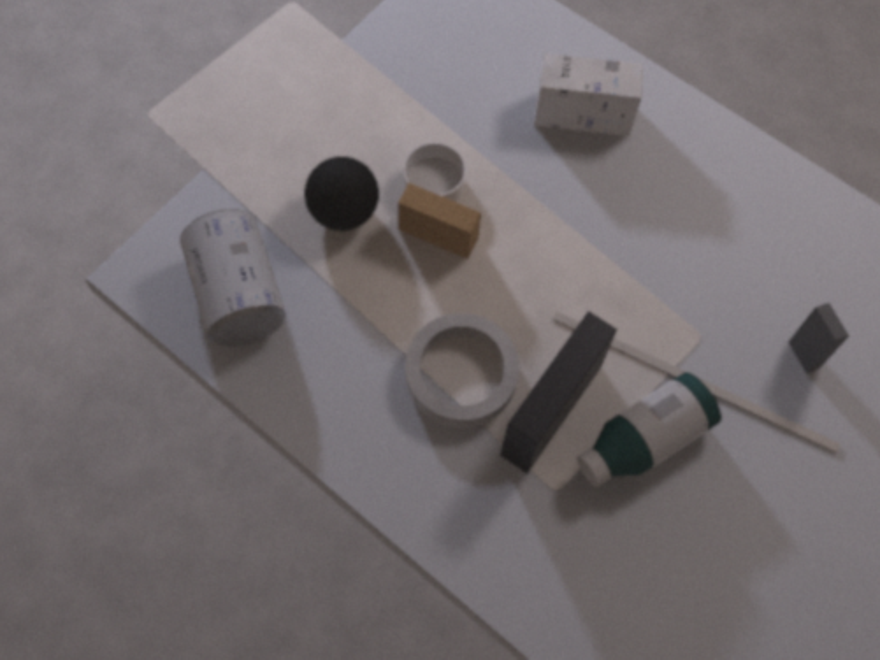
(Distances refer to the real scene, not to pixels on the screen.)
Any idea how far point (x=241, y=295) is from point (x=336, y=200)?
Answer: 12.9 centimeters
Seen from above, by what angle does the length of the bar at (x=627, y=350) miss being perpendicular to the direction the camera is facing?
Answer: 27 deg
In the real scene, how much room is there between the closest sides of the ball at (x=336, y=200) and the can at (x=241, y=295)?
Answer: 5.0 centimeters
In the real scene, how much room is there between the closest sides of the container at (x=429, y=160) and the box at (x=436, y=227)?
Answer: 0.6 centimeters
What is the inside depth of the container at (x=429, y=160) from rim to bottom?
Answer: 2.5 centimeters
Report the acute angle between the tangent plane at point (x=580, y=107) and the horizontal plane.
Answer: 90 deg
